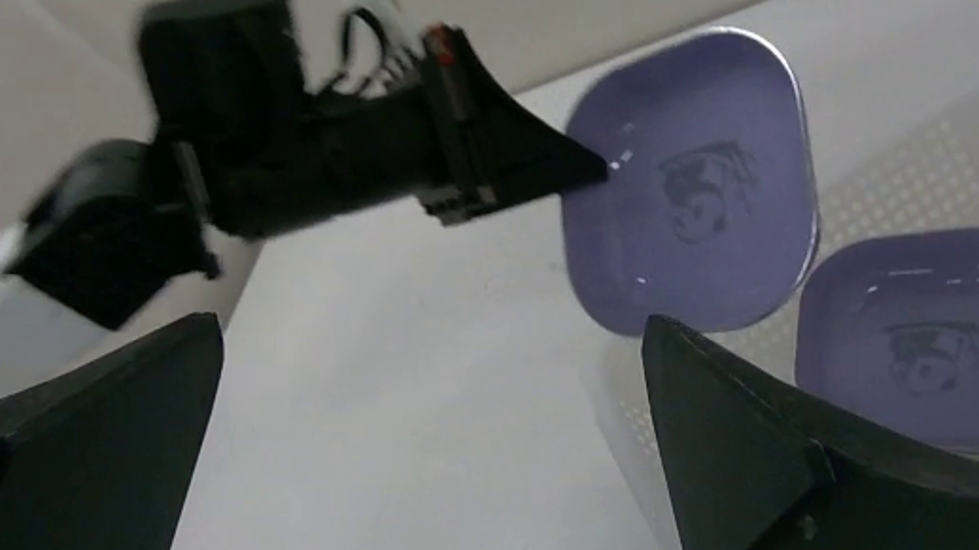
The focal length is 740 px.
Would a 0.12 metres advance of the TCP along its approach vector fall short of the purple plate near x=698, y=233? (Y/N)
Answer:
Y
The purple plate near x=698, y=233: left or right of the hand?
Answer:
right
